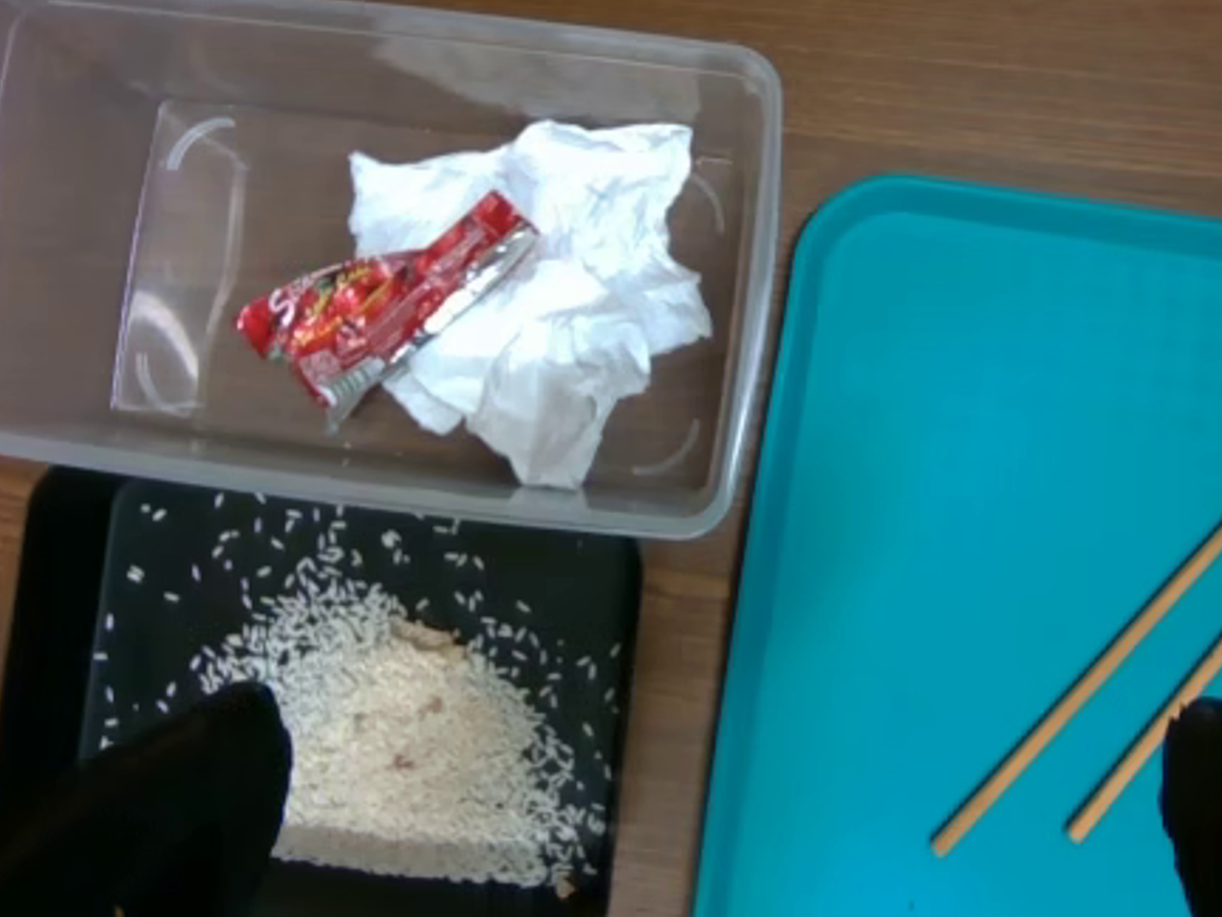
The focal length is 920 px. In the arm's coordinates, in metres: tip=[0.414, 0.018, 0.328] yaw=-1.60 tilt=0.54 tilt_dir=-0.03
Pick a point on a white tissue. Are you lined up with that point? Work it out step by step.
White tissue: at (536, 363)
Going straight down, the gripper lands at: (726, 542)
Error right in the image ≈ -0.086 m
Error up in the image ≈ 0.081 m
Image right, in the arm's axes = (cos(yaw), sin(yaw)) = (cos(-1.60), sin(-1.60)) = (-0.029, -1.000)
Image up, in the arm's axes = (-sin(yaw), cos(yaw)) = (1.000, -0.029)
Move = error right * image right + error up * image up = -0.086 * (-0.029, -1.000) + 0.081 * (1.000, -0.029) = (0.083, 0.084) m
Target = tip + move = (0.414, 0.018) + (0.083, 0.084) = (0.497, 0.102) m
Length of the move = sqrt(0.083^2 + 0.084^2) = 0.118 m
Lined up (within 0.02 m)? 0.118 >= 0.02, so no
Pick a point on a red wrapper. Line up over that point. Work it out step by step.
Red wrapper: at (340, 324)
Going straight down, the gripper lands at: (726, 542)
Error right in the image ≈ -0.171 m
Error up in the image ≈ 0.096 m
Image right, in the arm's axes = (cos(yaw), sin(yaw)) = (cos(-1.60), sin(-1.60)) = (-0.029, -1.000)
Image up, in the arm's axes = (-sin(yaw), cos(yaw)) = (1.000, -0.029)
Move = error right * image right + error up * image up = -0.171 * (-0.029, -1.000) + 0.096 * (1.000, -0.029) = (0.101, 0.168) m
Target = tip + move = (0.414, 0.018) + (0.101, 0.168) = (0.515, 0.186) m
Length of the move = sqrt(0.101^2 + 0.168^2) = 0.196 m
Already lined up (within 0.02 m)? 0.196 >= 0.02, so no
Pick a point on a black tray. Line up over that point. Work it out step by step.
Black tray: at (94, 536)
Going straight down, the gripper lands at: (726, 542)
Error right in the image ≈ -0.296 m
Error up in the image ≈ -0.001 m
Image right, in the arm's axes = (cos(yaw), sin(yaw)) = (cos(-1.60), sin(-1.60)) = (-0.029, -1.000)
Image up, in the arm's axes = (-sin(yaw), cos(yaw)) = (1.000, -0.029)
Move = error right * image right + error up * image up = -0.296 * (-0.029, -1.000) + (-0.001) * (1.000, -0.029) = (0.008, 0.296) m
Target = tip + move = (0.414, 0.018) + (0.008, 0.296) = (0.422, 0.314) m
Length of the move = sqrt(0.008^2 + 0.296^2) = 0.296 m
Already lined up (within 0.02 m)? 0.296 >= 0.02, so no
